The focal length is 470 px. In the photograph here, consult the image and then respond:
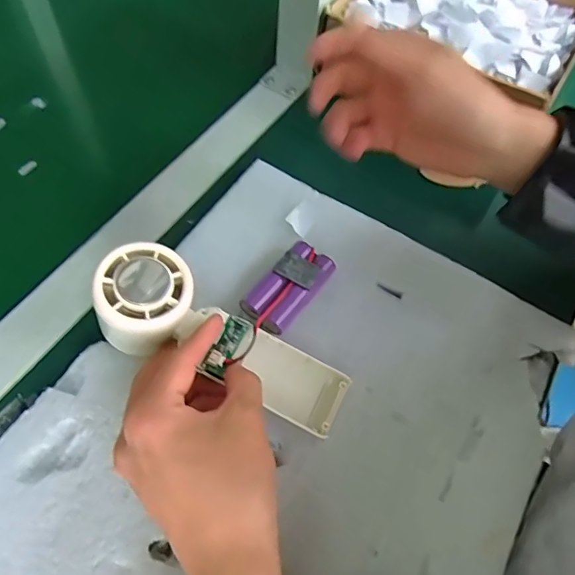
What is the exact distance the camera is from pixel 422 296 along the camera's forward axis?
346 millimetres

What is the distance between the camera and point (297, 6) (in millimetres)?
412

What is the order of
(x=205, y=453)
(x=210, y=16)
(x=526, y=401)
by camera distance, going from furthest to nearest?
(x=210, y=16), (x=526, y=401), (x=205, y=453)

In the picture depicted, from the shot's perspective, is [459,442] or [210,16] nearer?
[459,442]

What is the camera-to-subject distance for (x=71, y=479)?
10.58 inches

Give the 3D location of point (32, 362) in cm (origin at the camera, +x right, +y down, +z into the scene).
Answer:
(-16.9, 5.0, 31.3)

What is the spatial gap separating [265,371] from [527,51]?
1.146ft

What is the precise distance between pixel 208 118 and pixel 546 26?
0.38 m

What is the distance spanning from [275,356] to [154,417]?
0.314ft

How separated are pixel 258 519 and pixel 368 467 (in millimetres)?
99

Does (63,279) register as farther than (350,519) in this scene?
Yes

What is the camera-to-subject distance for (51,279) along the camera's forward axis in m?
0.34

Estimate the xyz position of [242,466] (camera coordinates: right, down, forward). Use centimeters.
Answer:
(-2.1, 8.4, 21.9)

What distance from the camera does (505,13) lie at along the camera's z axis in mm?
417

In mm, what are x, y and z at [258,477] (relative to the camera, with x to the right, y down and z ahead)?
(-14, 88, 219)

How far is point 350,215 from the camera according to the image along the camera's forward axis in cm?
37.1

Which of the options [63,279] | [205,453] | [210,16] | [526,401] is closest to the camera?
[205,453]

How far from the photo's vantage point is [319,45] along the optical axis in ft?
0.96

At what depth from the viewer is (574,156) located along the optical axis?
281 mm

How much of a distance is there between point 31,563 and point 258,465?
0.14m

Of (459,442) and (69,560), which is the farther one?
(459,442)

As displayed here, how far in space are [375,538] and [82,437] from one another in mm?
180

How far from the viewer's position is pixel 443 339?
33.0 centimetres
